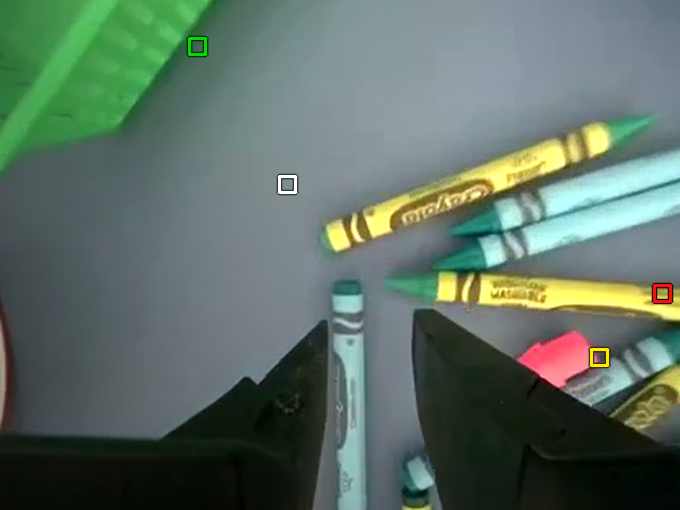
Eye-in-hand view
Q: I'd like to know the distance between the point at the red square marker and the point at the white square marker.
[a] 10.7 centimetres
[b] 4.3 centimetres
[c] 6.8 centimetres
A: [a]
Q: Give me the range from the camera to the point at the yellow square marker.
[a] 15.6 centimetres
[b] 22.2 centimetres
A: [a]
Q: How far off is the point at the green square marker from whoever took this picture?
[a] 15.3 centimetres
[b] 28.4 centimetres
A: [a]
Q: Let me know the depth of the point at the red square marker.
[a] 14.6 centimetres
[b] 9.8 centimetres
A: [a]
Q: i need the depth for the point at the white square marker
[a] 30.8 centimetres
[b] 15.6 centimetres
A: [b]
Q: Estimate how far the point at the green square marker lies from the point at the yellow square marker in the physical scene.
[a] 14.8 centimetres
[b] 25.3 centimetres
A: [a]
